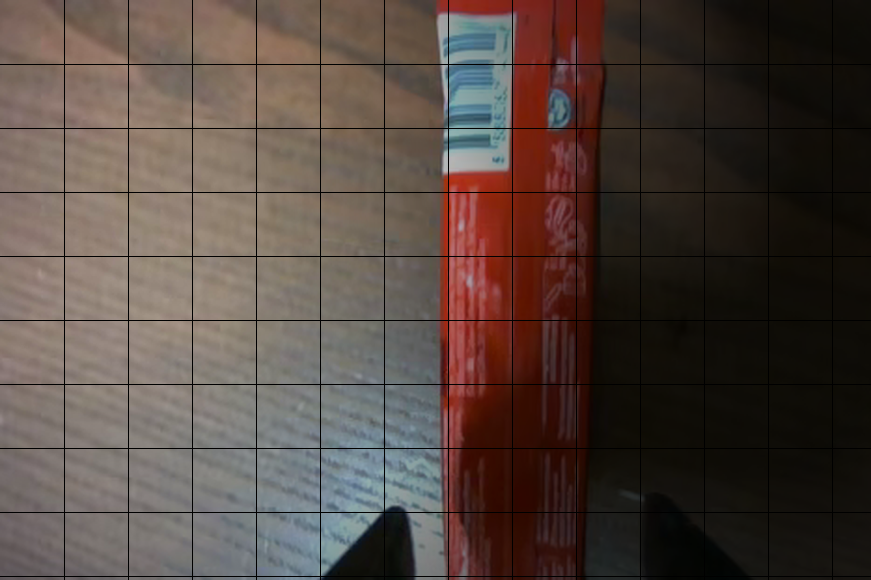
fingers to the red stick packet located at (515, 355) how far approx. 1.5 inches
